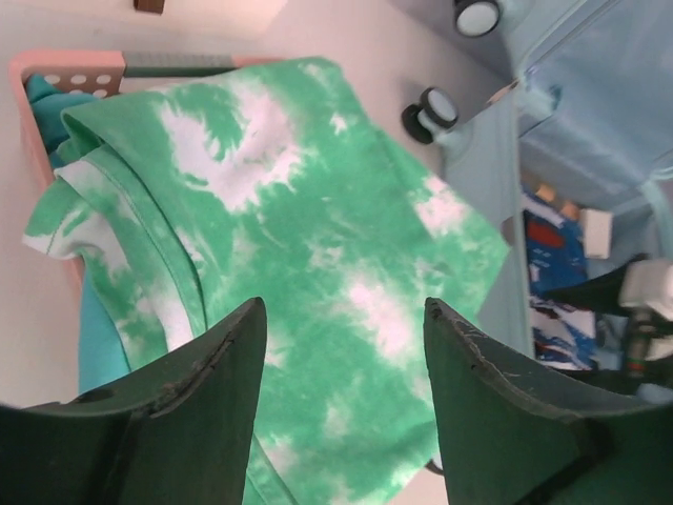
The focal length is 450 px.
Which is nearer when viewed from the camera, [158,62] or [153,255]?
[153,255]

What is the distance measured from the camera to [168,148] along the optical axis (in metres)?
0.25

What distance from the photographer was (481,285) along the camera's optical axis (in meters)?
0.34

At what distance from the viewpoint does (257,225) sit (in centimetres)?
28.4

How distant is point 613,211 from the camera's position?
74.5 centimetres

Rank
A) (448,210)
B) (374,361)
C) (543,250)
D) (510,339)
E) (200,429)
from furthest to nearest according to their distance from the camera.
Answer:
(543,250) > (510,339) > (448,210) > (374,361) > (200,429)

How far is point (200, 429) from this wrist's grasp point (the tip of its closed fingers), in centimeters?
7.2

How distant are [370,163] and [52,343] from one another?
0.25m

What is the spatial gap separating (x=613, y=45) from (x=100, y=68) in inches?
21.29

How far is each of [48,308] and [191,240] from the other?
138mm

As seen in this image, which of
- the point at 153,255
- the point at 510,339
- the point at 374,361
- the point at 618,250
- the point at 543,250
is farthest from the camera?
the point at 618,250

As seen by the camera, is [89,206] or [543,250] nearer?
[89,206]

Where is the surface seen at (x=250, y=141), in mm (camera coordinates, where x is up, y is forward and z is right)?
(73, 298, -56)

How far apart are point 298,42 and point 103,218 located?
0.36 m

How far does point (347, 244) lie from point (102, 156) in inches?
5.82

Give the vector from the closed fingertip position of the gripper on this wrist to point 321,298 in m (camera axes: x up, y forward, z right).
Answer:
(-0.010, 0.128, -0.012)

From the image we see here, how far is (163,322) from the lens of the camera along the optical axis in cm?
21.7

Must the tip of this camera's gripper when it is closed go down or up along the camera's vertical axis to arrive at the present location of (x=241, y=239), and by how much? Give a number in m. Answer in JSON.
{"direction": "up", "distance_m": 0.026}

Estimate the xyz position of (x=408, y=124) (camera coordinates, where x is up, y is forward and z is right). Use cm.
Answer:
(16.0, 56.5, 9.1)

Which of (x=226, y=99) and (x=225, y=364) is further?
(x=226, y=99)

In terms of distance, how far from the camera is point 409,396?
279 mm

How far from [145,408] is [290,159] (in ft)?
0.83

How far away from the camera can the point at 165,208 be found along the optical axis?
234 millimetres

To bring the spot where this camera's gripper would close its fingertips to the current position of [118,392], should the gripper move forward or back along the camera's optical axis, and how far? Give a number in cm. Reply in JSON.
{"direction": "back", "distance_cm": 7.4}

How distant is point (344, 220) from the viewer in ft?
1.00

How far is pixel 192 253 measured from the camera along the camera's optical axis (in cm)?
23.4

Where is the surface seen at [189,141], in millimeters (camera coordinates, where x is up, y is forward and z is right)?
(65, 267, -86)
